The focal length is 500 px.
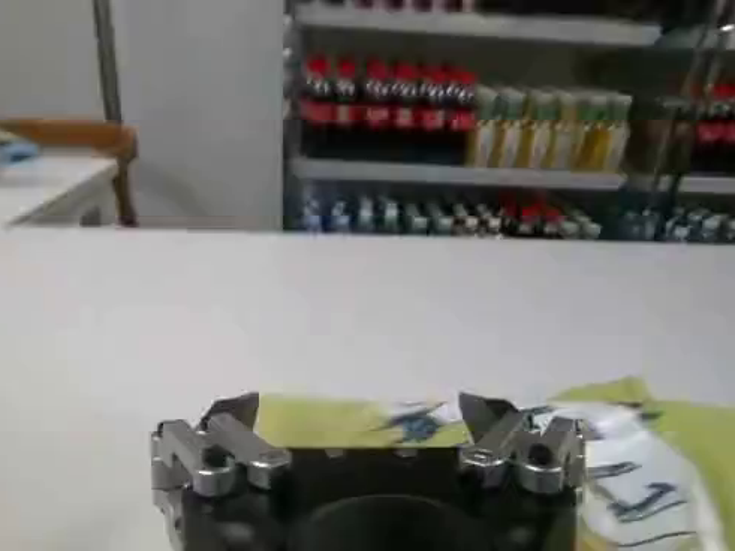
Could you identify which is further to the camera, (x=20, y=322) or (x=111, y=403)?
(x=20, y=322)

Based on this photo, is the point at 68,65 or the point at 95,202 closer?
the point at 95,202

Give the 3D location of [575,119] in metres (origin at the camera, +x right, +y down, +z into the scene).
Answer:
(0.542, -0.409, 1.335)

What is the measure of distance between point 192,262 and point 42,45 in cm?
160.9

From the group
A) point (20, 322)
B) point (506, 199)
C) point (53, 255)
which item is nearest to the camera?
point (20, 322)

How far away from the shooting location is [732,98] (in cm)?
138.0

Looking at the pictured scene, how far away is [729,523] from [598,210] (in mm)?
1403

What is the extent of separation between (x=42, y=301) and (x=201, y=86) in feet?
4.87

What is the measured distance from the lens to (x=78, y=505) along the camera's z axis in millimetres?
227

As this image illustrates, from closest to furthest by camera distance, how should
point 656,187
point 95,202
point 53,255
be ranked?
point 53,255 → point 95,202 → point 656,187

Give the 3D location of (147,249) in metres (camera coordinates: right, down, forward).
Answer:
(-0.237, -0.028, 0.515)

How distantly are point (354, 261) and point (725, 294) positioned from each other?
0.38 metres

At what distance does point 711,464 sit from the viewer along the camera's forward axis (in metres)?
0.28

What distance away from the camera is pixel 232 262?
1.652 feet

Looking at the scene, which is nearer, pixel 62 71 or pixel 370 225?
pixel 370 225

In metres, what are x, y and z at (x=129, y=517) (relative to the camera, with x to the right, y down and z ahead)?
(-0.113, 0.115, 0.225)

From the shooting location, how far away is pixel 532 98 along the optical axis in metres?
1.32

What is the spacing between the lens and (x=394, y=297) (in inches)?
18.13

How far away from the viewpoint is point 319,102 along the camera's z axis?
1237 millimetres

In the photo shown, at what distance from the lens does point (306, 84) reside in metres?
1.25

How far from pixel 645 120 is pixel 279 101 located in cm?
111.7

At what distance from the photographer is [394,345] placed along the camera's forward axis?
0.39m

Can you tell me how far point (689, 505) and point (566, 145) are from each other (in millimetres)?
1242
